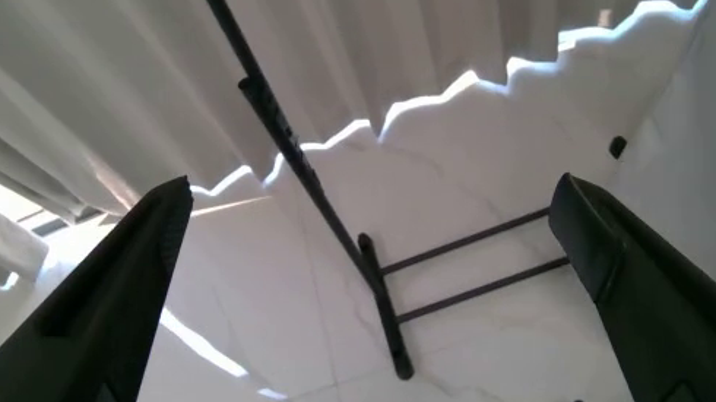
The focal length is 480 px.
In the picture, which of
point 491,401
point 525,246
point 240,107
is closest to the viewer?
point 491,401

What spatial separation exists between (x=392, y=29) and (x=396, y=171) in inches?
16.16

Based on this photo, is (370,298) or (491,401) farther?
(370,298)

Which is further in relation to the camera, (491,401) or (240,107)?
(240,107)

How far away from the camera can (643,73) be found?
4.609ft

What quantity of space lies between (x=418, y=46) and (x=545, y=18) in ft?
1.216

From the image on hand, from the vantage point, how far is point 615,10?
57.98 inches

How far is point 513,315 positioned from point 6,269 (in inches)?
66.63

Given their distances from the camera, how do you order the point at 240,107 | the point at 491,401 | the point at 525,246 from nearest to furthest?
the point at 491,401 → the point at 525,246 → the point at 240,107

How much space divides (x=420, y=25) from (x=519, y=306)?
2.644 ft

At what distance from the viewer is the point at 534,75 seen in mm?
1513

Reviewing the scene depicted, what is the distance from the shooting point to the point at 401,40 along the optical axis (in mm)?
1397

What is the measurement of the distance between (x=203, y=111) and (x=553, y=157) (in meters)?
0.996

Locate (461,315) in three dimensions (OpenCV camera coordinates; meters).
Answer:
(0.244, 0.273, 1.148)

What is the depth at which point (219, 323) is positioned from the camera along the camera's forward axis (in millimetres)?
1317

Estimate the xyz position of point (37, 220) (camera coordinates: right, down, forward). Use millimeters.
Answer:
(-1157, 69, 1640)

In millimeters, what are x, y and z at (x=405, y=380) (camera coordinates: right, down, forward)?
(107, 413, 1095)

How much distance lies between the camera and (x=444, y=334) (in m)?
1.134

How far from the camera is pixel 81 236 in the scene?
1.669 m

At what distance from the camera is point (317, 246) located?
1380 millimetres

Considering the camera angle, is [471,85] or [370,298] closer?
[370,298]

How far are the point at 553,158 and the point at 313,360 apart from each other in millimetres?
839

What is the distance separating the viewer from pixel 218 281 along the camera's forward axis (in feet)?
4.604
